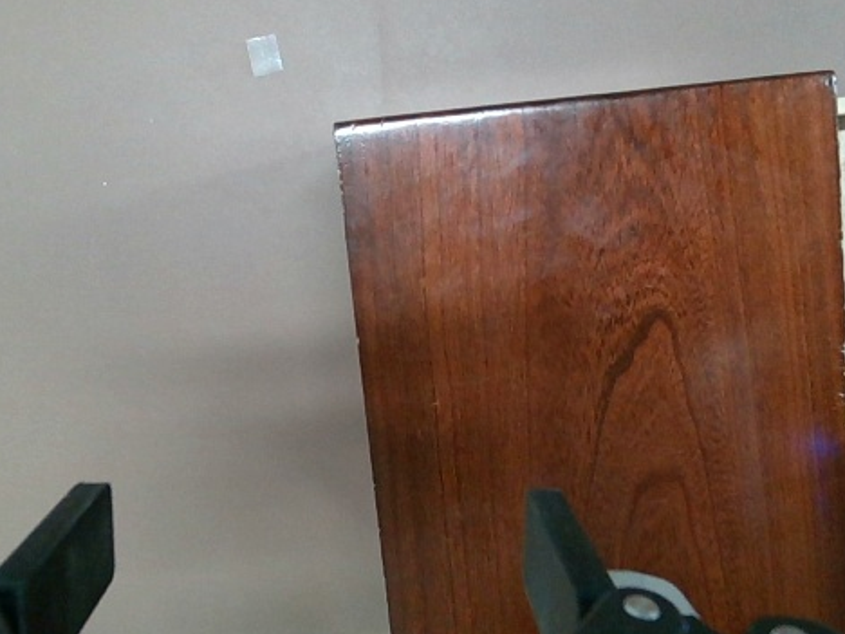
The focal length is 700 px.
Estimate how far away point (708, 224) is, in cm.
35.9
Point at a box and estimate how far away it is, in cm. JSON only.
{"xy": [594, 376], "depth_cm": 36.7}
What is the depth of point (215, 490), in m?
0.589
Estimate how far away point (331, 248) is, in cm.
57.1
